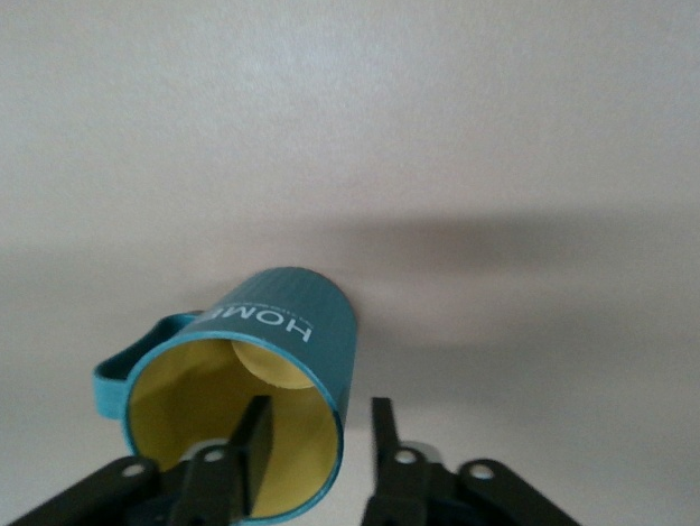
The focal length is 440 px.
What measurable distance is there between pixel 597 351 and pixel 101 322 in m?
0.286

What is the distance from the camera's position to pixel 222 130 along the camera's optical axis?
0.738ft

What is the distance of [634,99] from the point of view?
0.199m

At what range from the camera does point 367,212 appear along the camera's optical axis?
0.745 ft

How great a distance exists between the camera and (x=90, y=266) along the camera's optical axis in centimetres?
25.3

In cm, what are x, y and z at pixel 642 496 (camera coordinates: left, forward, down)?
(-17.1, 25.0, 13.6)

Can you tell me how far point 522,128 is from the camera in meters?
0.208

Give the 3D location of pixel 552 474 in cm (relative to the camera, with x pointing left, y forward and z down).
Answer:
(-12.0, 25.3, 12.5)

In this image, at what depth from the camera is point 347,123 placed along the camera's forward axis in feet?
0.712

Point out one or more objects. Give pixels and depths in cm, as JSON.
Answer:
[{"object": "ribbed dark teal cup", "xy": [261, 386], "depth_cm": 24.2}]

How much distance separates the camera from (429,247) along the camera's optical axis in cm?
22.8

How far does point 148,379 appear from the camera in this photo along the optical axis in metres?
0.167

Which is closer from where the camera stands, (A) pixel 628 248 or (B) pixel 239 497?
(B) pixel 239 497

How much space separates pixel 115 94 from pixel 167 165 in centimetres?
4.4

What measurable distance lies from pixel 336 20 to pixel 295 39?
22 millimetres

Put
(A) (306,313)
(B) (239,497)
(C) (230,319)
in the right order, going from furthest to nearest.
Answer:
(A) (306,313), (C) (230,319), (B) (239,497)

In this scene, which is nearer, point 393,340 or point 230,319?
point 230,319

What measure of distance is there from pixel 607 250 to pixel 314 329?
0.155 metres
